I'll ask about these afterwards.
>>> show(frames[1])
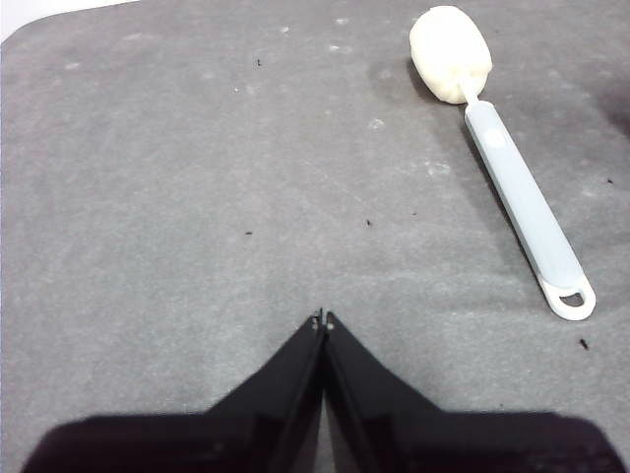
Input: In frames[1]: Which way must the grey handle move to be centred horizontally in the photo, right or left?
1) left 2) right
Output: 1
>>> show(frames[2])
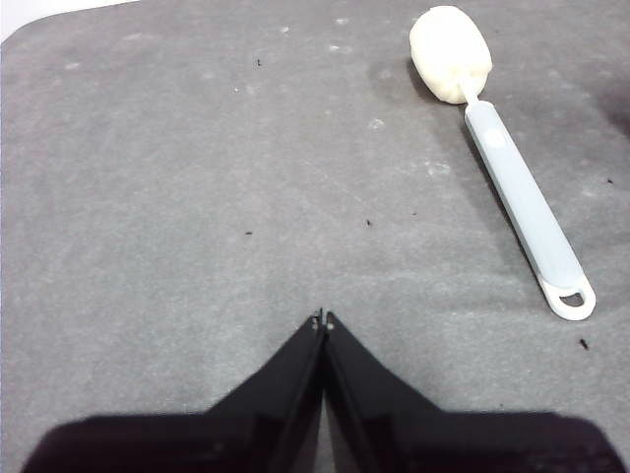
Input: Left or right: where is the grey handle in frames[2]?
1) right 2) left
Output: 1
